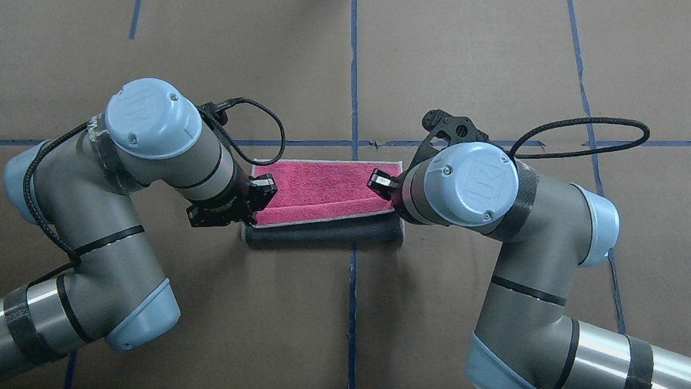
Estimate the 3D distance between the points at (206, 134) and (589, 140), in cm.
64.3
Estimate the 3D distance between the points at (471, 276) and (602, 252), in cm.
30.9
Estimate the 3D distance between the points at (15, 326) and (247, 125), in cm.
49.5
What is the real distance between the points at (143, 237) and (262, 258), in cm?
29.1
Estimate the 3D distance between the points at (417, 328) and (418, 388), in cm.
8.4
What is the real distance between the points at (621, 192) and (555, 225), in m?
0.427
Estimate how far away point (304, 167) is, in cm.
87.9
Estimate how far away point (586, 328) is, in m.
0.516
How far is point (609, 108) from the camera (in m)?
0.927
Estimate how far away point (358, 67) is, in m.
0.947
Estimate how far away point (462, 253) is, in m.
0.830
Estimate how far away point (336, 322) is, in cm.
79.0
